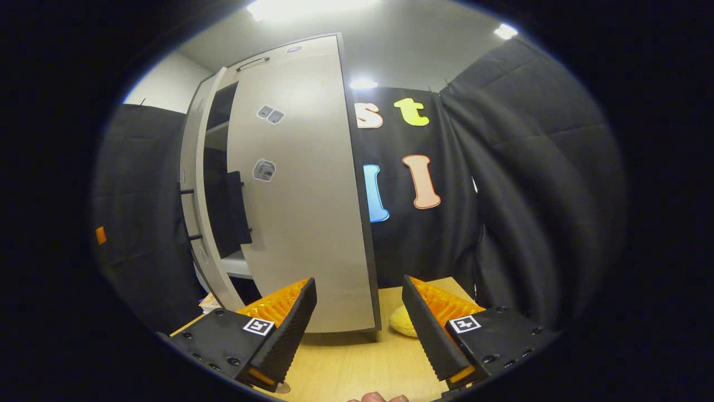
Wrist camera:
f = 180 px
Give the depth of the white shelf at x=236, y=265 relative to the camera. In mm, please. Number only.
454
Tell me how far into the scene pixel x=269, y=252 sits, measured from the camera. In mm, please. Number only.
285
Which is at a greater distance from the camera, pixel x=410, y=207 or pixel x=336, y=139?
pixel x=410, y=207
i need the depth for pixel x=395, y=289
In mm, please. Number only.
733
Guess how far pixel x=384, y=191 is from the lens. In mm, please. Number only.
796
